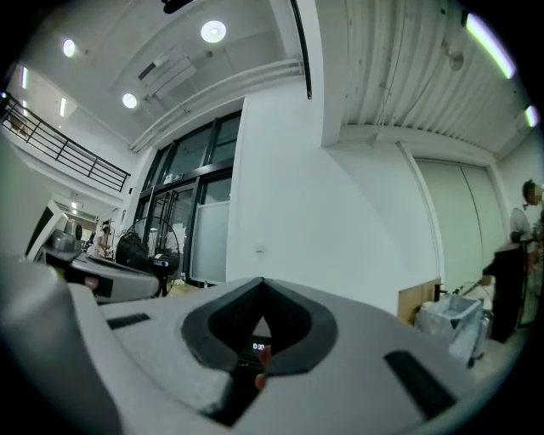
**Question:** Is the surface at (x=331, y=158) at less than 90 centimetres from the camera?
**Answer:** No.

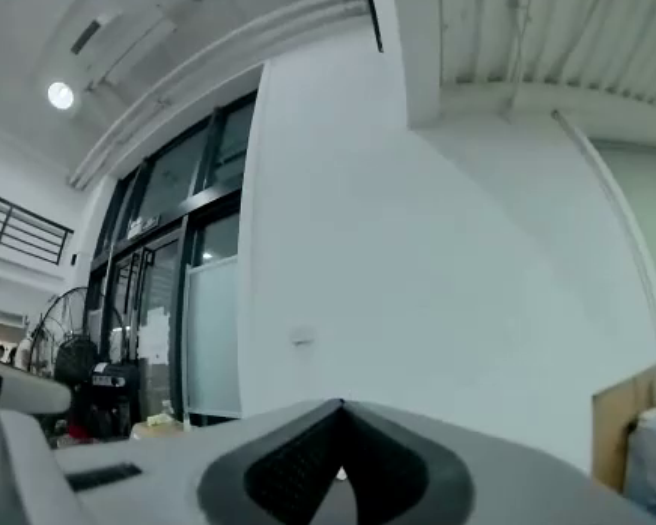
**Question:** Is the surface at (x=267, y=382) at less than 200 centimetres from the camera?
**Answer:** Yes.

